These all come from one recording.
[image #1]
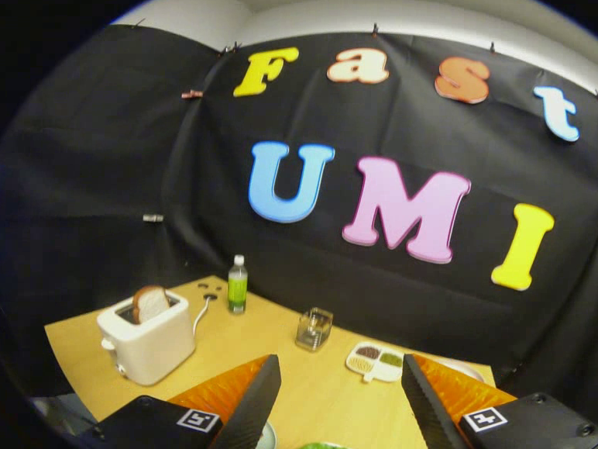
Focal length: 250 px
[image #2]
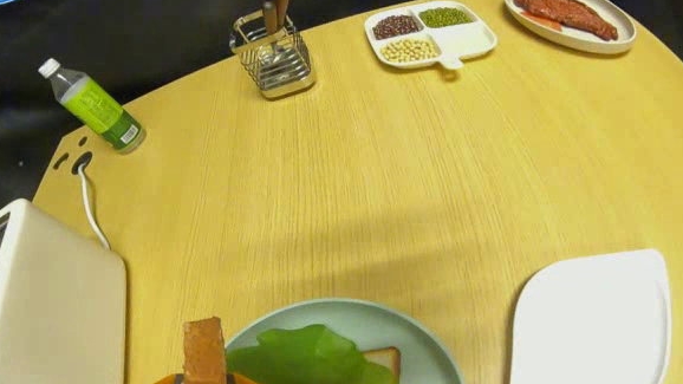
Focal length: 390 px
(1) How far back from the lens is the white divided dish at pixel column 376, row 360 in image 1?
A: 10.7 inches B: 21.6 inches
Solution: B
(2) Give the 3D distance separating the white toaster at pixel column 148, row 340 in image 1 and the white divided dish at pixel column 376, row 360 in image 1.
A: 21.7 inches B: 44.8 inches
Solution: A
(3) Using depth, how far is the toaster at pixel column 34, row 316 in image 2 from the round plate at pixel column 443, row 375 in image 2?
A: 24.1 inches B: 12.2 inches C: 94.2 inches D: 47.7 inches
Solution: B
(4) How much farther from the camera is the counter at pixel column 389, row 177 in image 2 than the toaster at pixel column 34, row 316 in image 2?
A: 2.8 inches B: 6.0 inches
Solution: B
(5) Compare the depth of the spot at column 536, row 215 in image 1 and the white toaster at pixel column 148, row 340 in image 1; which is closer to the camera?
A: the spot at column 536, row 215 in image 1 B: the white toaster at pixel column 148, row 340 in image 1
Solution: B
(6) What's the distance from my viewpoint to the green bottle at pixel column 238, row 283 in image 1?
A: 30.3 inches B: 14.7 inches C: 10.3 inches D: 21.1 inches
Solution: A
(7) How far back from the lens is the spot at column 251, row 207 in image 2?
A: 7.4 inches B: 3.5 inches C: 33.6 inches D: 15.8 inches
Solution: D
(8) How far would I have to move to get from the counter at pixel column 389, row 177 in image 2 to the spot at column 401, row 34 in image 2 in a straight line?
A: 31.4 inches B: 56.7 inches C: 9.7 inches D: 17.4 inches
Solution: C
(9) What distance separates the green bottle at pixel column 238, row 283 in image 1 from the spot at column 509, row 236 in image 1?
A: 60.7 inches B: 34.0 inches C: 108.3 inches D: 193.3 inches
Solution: B
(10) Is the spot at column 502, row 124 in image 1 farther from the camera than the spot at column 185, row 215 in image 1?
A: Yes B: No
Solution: B
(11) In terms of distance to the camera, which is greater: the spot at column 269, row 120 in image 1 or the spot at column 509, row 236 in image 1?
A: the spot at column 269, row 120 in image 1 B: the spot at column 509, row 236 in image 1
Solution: A
